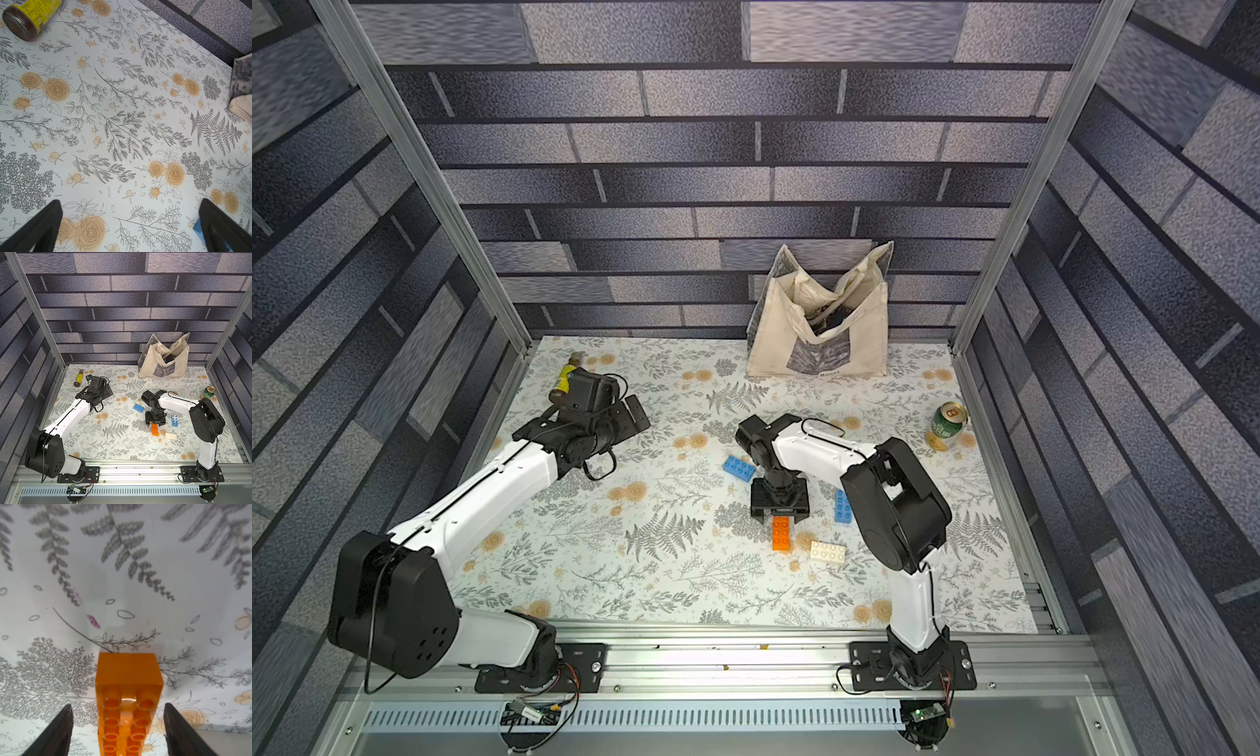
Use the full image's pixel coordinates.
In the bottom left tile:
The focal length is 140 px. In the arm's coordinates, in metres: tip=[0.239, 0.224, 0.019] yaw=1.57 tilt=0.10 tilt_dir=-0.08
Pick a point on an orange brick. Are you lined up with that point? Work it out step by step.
Orange brick: at (129, 678)
Spot straight below the gripper: (117, 711)
Offset right in the picture ≈ 0.005 m
Offset up in the picture ≈ 0.042 m
Picture right, in the arm's axes = (cos(yaw), sin(yaw)) = (cos(1.57), sin(1.57)) = (0.001, 1.000)
Picture up, in the arm's axes = (-sin(yaw), cos(yaw)) = (-1.000, 0.001)
Move = offset right × picture right + offset up × picture up = 0.005 × (0.001, 1.000) + 0.042 × (-1.000, 0.001) = (-0.042, 0.005) m
Target = tip + move = (0.239, 0.224) + (-0.042, 0.005) = (0.197, 0.229) m
Length of the move = √((-0.042)² + 0.005²) = 0.042 m
Lined up (within 0.02 m)? 0.042 ≥ 0.02, so no
